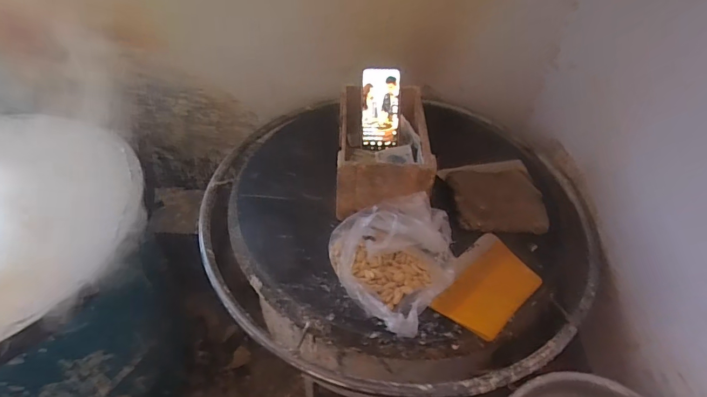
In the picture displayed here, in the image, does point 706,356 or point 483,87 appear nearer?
point 706,356

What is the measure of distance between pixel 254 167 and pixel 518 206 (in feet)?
1.754

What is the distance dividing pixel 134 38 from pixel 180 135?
29.9cm

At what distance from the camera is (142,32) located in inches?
44.23

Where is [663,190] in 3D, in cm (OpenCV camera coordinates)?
(53.3, -1.4, 73.2)

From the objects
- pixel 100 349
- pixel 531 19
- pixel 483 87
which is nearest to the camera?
pixel 100 349

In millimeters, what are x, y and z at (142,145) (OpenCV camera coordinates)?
(-654, -163, 1322)

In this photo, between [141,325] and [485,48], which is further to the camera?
[485,48]

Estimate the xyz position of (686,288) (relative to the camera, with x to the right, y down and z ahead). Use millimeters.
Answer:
(511, 138, 653)

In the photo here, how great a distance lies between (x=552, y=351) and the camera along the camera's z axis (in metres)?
0.670

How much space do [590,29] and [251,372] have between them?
1332mm

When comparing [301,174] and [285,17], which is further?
[285,17]

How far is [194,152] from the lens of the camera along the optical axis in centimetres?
137.4

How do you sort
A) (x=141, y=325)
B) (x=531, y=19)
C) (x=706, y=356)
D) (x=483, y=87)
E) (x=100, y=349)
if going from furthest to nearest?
(x=483, y=87)
(x=531, y=19)
(x=141, y=325)
(x=100, y=349)
(x=706, y=356)

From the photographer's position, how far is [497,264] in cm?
74.0

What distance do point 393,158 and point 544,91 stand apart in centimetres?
56.9

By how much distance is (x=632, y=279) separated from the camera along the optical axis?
771 mm

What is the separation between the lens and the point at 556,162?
1.037 metres

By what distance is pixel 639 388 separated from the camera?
71.0 centimetres

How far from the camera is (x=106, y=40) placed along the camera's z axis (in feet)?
3.659

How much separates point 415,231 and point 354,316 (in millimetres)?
165

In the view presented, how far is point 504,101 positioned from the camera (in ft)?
3.872

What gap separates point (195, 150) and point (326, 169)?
2.228 ft
